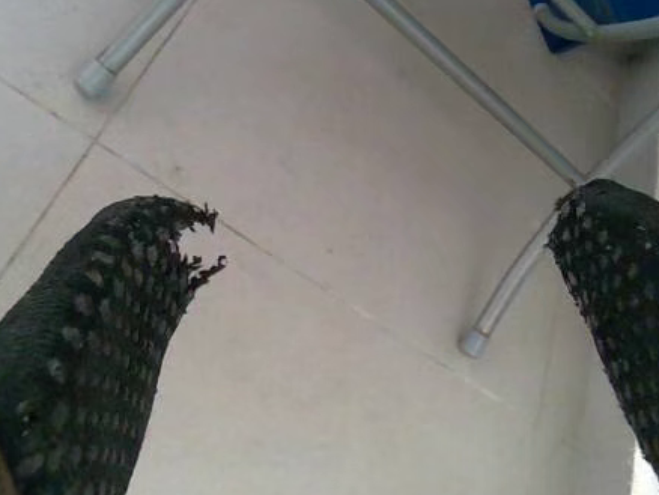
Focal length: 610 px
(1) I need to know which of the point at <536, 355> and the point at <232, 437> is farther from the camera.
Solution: point at <536, 355>
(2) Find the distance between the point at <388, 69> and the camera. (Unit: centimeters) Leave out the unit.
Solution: 83.2
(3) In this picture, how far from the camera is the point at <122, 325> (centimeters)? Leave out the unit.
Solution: 7.5
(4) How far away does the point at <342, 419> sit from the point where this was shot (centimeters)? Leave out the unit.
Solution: 67.7
